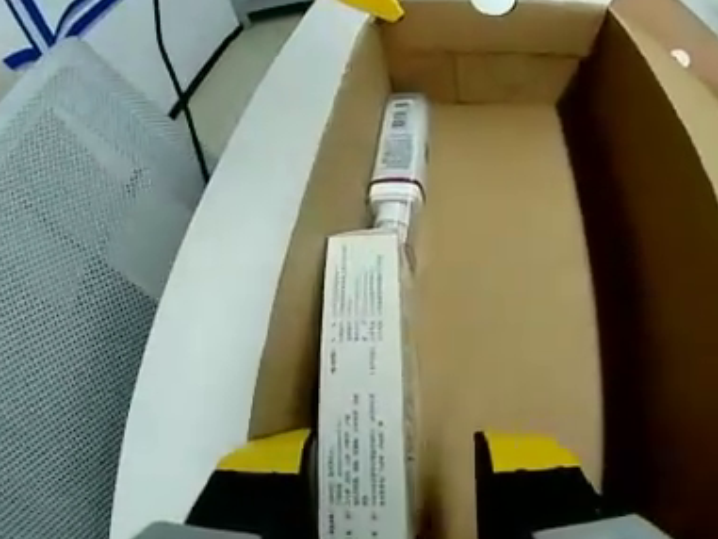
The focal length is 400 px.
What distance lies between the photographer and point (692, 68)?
18.3cm

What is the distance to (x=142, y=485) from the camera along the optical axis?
181 millimetres

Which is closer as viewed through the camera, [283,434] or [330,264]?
[283,434]

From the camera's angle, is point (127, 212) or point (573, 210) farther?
point (127, 212)

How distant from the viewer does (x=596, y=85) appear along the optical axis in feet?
0.666

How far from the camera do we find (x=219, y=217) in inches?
10.37

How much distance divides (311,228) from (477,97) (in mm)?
184

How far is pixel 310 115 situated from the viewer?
29.8cm

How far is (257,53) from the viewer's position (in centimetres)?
193.0

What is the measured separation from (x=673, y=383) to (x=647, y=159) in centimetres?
10.8

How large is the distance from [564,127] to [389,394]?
0.226 meters

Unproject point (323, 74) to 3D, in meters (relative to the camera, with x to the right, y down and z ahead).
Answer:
(-0.035, -0.175, 0.327)

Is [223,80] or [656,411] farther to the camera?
[223,80]

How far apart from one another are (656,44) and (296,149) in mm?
269

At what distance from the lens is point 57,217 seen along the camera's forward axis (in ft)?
0.667

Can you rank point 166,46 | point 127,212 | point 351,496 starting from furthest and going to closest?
point 166,46
point 127,212
point 351,496

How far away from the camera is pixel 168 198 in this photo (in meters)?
0.269

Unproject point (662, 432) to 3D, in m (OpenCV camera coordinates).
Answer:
(0.124, 0.070, 0.118)

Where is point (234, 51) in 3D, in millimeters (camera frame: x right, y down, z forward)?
(-760, -1268, 2006)

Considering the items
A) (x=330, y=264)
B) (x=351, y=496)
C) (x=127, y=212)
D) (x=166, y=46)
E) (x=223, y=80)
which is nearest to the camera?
(x=351, y=496)

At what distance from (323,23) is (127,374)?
0.398m

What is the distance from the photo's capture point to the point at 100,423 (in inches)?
8.43

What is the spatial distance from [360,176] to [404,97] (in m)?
0.081
